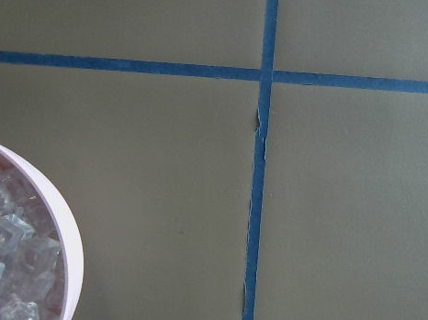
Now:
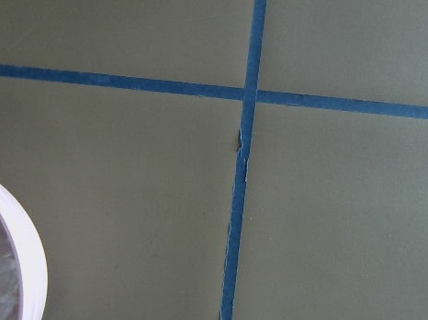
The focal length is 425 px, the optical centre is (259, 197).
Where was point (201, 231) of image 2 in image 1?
[224, 208]
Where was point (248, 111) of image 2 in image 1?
[265, 91]
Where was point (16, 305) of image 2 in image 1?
[57, 281]
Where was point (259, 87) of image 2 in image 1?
[275, 68]
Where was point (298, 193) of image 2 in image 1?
[315, 169]
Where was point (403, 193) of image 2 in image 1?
[416, 166]
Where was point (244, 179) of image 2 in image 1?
[263, 157]
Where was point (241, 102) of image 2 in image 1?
[257, 82]
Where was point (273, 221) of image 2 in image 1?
[292, 196]
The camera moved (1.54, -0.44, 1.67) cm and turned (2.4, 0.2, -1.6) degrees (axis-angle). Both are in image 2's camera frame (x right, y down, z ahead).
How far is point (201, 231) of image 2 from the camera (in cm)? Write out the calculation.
Same point in image 1: (224, 208)
Lens distortion: small
With the camera's turn undone = (224, 208) rotated by (-2.4, -0.2, 1.6) degrees = (222, 225)
Shift in x = 222 - 201 = 21 px
Pixels from centre = 222 - 259 = -37 px
Depth = (focal length * move right - pixels from centre * move ahead) / shift = (425 * 1.54 - (-37) * 1.67) / 21 = (654.5 - (-61.79)) / 21 = 716.29 / 21 = 34.1 cm
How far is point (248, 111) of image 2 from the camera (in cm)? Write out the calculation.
Same point in image 1: (265, 91)
Lens distortion: small
With the camera's turn undone = (265, 91) rotated by (-2.4, -0.2, 1.6) degrees = (266, 110)
Shift in x = 266 - 248 = 18 px
Pixels from centre = 266 - 259 = 7 px
Depth = (focal length * move right - pixels from centre * move ahead) / shift = (425 * 1.54 - 7 * 1.67) / 18 = (654.5 - 11.69) / 18 = 642.81 / 18 = 35.7 cm
